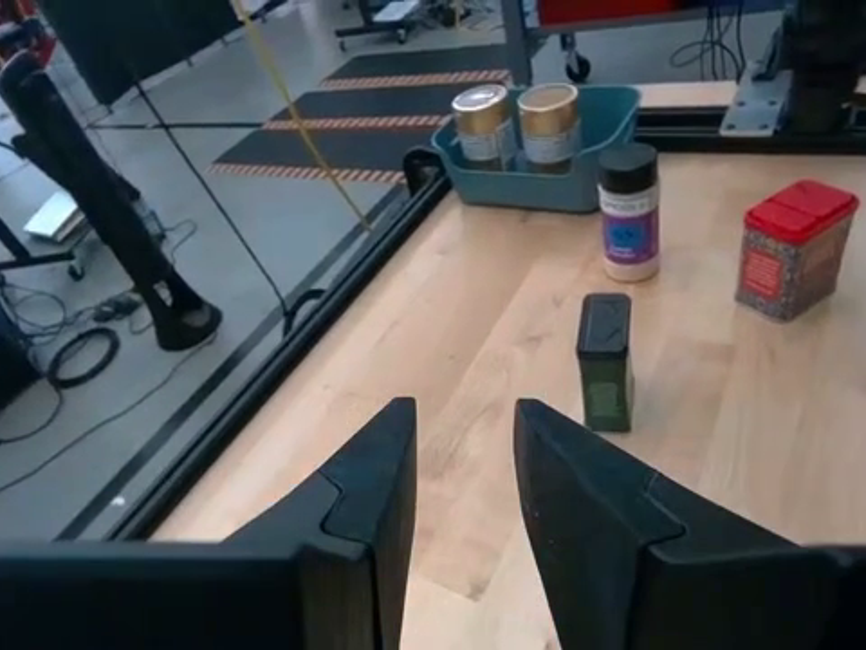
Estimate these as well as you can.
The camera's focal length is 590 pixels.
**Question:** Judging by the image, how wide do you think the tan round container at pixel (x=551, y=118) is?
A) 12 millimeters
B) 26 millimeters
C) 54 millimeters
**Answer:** C

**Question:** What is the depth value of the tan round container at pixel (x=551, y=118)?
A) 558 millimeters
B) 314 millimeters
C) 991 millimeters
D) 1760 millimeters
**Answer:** A

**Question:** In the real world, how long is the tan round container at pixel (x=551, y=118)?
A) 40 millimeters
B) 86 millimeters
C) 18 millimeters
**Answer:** B

